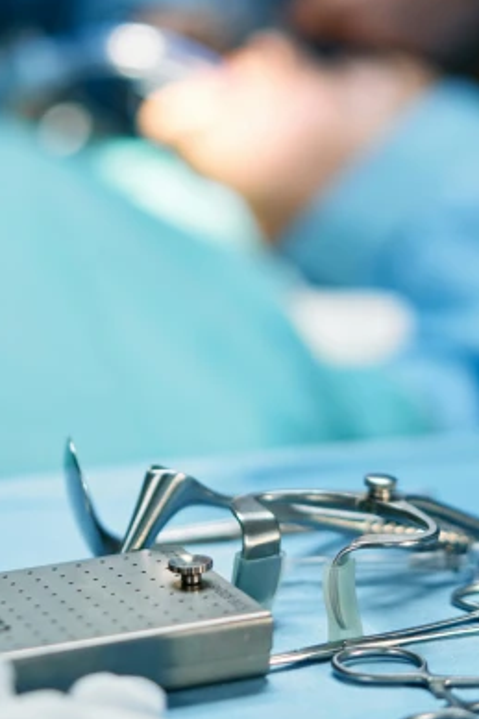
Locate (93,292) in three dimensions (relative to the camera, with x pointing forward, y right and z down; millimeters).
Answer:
(1122, -100, -46)

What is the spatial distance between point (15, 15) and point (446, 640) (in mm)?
1544

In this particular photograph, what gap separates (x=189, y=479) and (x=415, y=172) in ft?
3.00

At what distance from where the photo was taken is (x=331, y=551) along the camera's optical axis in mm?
758

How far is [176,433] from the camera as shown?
1.05 m

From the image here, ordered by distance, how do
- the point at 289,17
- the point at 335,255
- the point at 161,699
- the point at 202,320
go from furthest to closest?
the point at 289,17
the point at 335,255
the point at 202,320
the point at 161,699

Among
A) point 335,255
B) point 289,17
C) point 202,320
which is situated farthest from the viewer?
point 289,17

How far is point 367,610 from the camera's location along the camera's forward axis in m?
0.69

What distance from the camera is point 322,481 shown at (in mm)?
916

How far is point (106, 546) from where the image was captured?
73cm

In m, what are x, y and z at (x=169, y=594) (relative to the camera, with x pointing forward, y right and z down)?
(0.62, -0.03, 0.09)

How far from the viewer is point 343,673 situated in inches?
23.9

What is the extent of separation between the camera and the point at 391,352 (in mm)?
1348

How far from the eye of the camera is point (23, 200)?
1.16 m

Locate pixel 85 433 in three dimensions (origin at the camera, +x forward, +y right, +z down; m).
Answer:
(1.02, -0.10, 0.05)

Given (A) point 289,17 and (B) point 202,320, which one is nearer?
(B) point 202,320

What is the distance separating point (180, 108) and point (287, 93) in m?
0.11

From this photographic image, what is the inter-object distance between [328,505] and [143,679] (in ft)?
0.58

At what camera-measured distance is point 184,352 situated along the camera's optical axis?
1121mm

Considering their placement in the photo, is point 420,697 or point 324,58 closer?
point 420,697

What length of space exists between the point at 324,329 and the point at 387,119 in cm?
35

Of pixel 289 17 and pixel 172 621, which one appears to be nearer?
pixel 172 621

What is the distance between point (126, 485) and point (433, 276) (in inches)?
26.5
